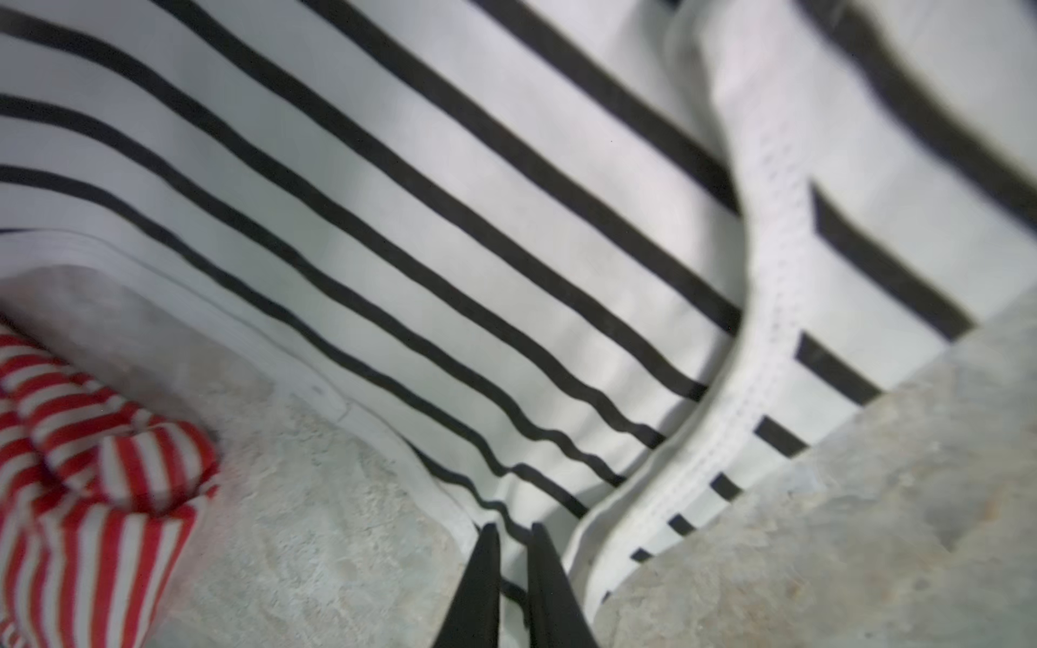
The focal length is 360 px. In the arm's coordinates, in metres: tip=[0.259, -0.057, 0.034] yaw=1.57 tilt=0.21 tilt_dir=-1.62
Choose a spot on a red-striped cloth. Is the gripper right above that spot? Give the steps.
Red-striped cloth: pixel (106, 471)
Going straight down, the gripper lands at: (524, 464)
Gap right in the image ~ -0.124 m
Gap up in the image ~ 0.003 m
Image right, in the arm's axes = (cos(yaw), sin(yaw)) = (cos(1.57), sin(1.57)) = (0.001, 1.000)
Image up, in the arm's axes = (-sin(yaw), cos(yaw)) = (-1.000, 0.001)
Move = gap right * image right + gap up * image up = -0.124 * (0.001, 1.000) + 0.003 * (-1.000, 0.001) = (-0.003, -0.124) m
Goal = tip + move = (0.259, -0.057) + (-0.003, -0.124) = (0.256, -0.181) m
Distance to move = sqrt((-0.003)**2 + (-0.124)**2) = 0.124 m
Lined up (within 0.02 m)? 0.124 >= 0.02, so no
